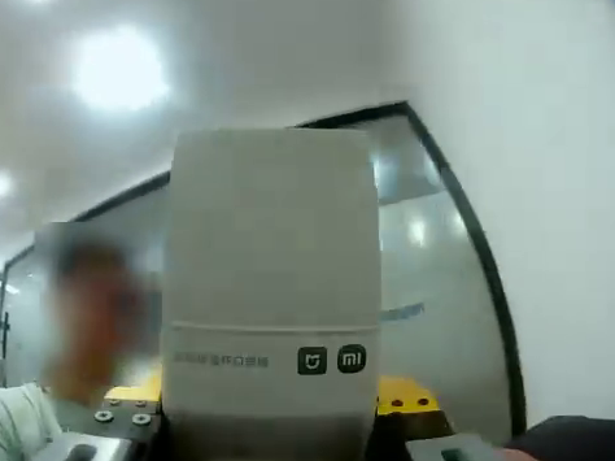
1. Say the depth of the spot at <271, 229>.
approximately 76 millimeters
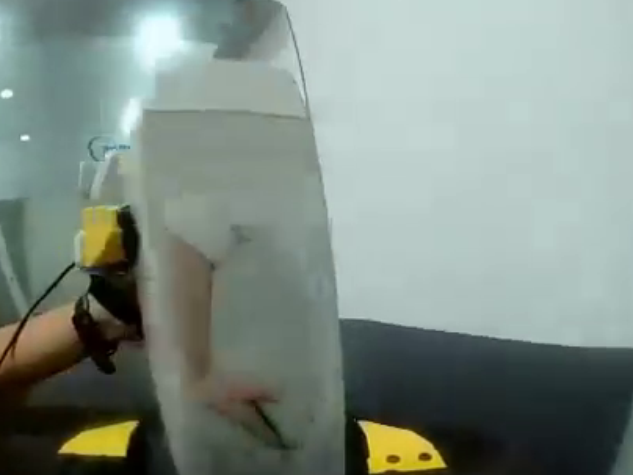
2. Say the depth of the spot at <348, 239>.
approximately 813 millimeters
